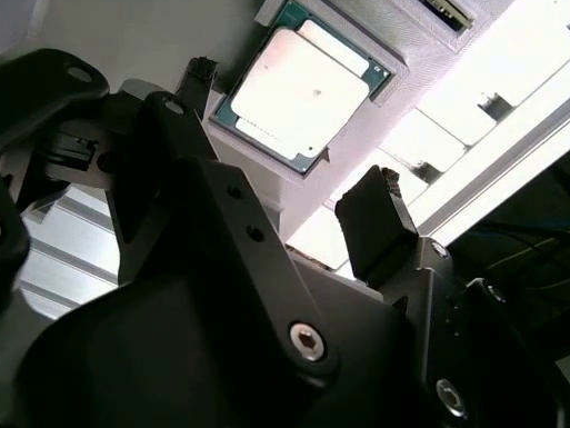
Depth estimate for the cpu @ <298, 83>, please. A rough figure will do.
17 centimeters
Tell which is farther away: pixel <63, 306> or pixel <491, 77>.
Pixel <63, 306>
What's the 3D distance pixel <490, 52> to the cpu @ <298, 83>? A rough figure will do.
8 centimeters
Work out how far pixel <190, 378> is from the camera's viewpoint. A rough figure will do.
6 centimeters
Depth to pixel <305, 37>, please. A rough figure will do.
16 centimeters
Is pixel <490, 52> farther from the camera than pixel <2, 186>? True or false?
True
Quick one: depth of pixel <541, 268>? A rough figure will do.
136 centimeters
